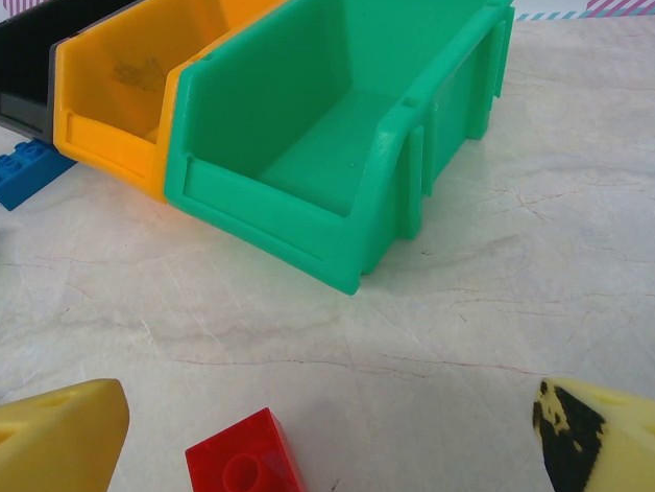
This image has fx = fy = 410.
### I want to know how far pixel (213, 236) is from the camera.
238 mm.

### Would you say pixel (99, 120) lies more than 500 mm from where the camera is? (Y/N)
N.

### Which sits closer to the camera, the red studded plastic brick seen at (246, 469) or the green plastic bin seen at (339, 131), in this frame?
The red studded plastic brick.

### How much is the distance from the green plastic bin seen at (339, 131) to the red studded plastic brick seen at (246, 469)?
211 mm.

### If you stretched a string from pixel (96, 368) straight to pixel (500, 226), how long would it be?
210 mm.

